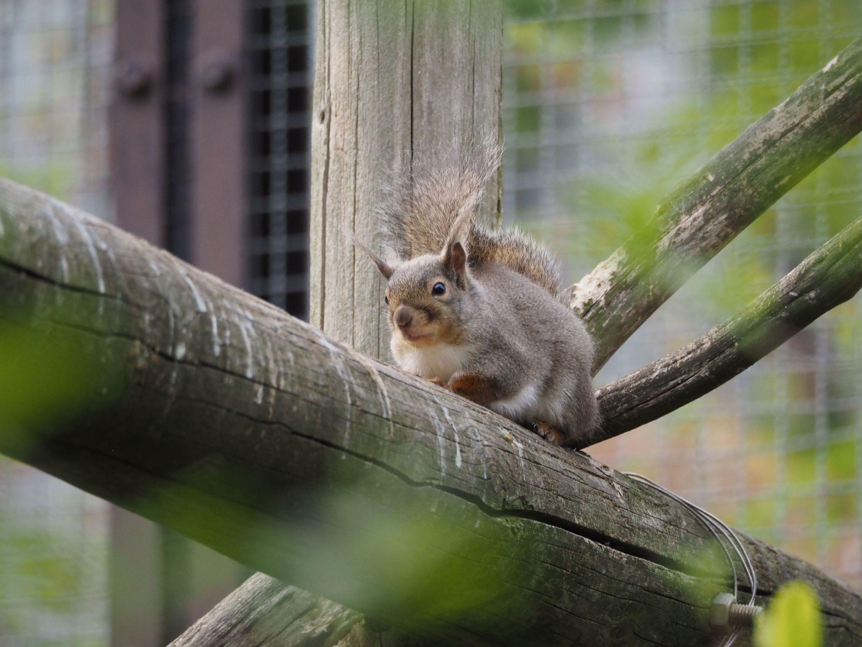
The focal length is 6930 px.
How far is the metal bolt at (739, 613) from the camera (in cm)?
493.6
